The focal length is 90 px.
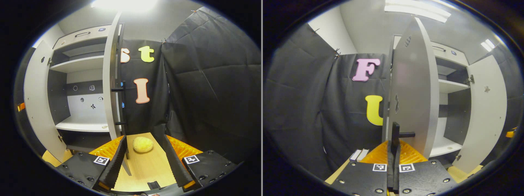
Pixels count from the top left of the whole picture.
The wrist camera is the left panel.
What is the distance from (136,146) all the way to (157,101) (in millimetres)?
631

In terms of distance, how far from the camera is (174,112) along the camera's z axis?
2.945 ft

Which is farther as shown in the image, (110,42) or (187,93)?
(187,93)

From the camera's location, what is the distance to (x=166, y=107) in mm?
976

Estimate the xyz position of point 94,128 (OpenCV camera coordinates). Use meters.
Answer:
(-0.220, 0.200, 0.461)

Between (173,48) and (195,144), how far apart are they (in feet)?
3.552

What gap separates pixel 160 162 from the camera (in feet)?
1.503

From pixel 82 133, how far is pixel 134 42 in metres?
1.276

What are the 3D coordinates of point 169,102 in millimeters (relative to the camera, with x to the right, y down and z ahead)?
(464, 52, 955)

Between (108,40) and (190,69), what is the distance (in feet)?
1.956

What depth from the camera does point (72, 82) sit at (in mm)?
521

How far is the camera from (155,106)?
101.7cm

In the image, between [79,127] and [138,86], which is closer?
[79,127]

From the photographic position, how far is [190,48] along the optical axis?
434mm

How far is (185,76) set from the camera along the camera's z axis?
577 mm

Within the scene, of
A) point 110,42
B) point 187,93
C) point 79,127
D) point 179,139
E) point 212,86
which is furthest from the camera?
point 179,139

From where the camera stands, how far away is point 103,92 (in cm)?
17.7

